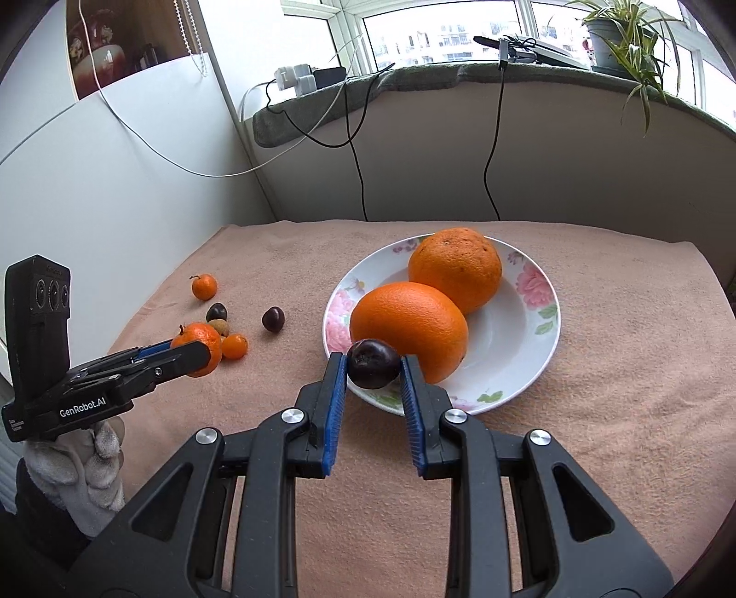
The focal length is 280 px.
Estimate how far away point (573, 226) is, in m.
0.269
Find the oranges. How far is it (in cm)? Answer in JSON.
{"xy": [455, 267], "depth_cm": 18.6}
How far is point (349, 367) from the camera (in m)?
0.115
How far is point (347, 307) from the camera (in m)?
0.232
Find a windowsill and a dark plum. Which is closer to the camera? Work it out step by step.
Windowsill: at (460, 76), depth: about 30.0 cm
Dark plum: at (372, 363), depth: about 11.2 cm
Depths: 11.2 < 30.0
Closer to the camera: dark plum
